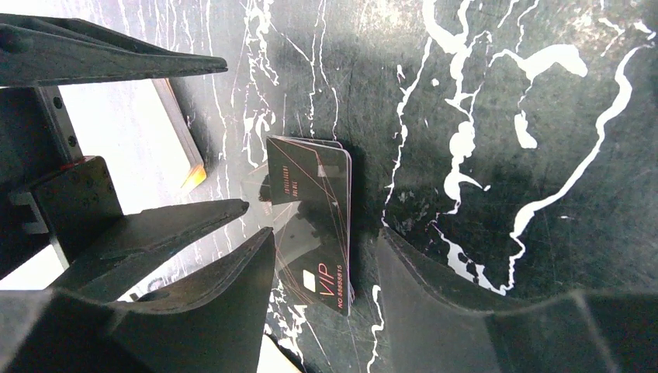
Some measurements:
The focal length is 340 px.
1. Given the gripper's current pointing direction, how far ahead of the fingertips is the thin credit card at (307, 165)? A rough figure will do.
around 3cm
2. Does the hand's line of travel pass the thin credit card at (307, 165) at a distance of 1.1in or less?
yes
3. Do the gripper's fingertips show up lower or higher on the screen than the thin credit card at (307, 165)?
lower
